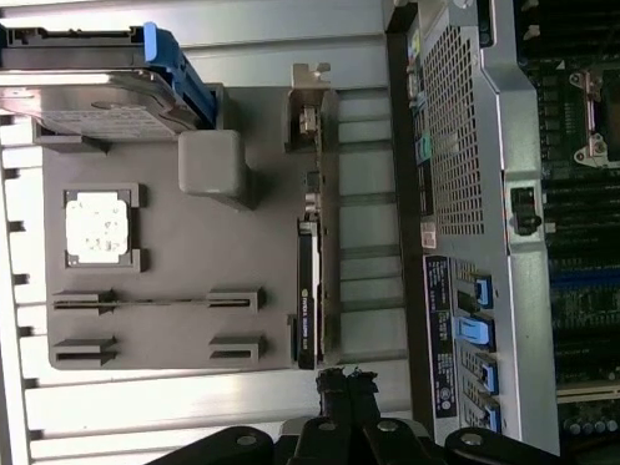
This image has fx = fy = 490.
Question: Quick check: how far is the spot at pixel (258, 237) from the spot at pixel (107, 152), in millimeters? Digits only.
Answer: 128

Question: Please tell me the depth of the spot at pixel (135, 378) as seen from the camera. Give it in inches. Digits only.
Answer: 14.7

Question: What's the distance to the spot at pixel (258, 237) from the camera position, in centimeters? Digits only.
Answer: 36.5

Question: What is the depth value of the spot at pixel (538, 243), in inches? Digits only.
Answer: 7.9

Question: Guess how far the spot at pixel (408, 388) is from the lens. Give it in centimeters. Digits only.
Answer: 36.7

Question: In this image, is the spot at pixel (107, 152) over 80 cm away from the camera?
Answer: no

